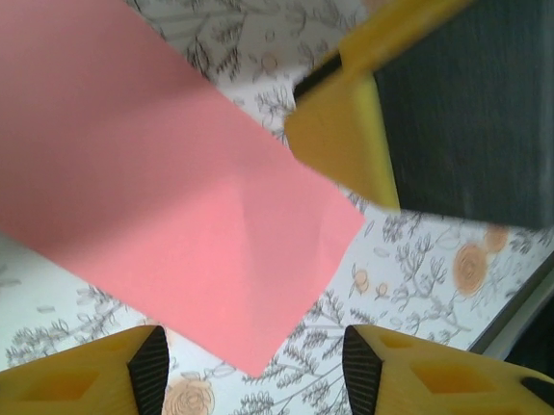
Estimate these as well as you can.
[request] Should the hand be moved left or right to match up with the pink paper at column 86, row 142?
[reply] left
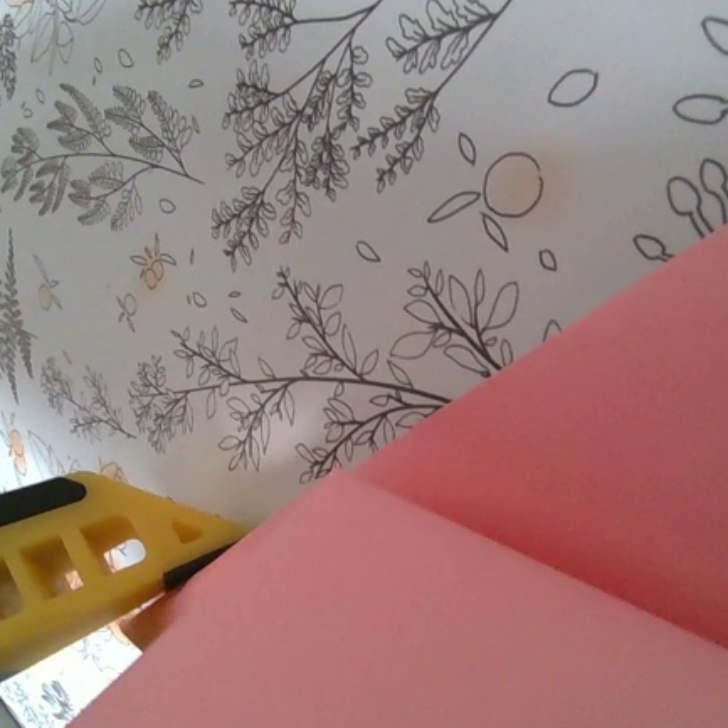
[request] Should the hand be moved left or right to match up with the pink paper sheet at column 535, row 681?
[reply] right
